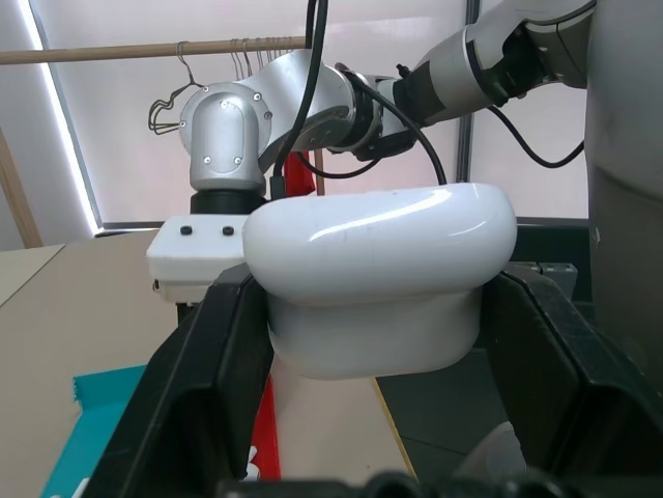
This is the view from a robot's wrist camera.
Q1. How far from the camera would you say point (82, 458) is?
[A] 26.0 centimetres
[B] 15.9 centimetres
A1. A

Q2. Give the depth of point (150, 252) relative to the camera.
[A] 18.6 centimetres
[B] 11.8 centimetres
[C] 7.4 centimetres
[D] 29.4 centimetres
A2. A

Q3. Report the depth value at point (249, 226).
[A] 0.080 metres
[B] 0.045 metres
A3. A

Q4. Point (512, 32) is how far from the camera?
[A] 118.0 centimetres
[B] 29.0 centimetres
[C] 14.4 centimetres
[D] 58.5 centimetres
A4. B

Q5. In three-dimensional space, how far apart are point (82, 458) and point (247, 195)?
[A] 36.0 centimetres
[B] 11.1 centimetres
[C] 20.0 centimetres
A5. C

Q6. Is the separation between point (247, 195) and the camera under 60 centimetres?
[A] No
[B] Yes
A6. B

